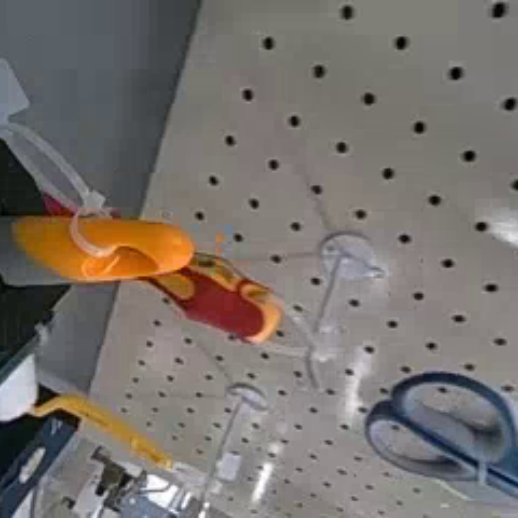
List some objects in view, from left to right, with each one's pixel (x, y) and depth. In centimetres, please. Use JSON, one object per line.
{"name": "white tag", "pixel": [227, 469], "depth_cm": 47.1}
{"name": "white pegboard hook", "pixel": [249, 396], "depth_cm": 38.9}
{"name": "white pegboard hook", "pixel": [344, 255], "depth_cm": 28.4}

